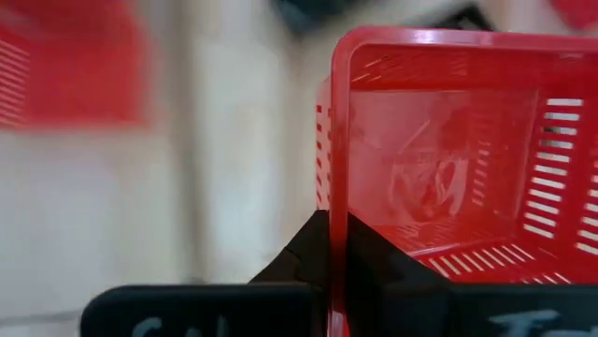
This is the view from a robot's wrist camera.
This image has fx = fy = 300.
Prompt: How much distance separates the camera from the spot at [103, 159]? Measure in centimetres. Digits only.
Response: 27.2

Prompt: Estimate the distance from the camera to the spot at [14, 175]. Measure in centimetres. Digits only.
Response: 27.0

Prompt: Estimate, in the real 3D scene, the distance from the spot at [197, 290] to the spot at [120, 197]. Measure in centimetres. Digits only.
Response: 27.6

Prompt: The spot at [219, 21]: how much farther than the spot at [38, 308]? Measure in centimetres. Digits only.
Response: 7.7

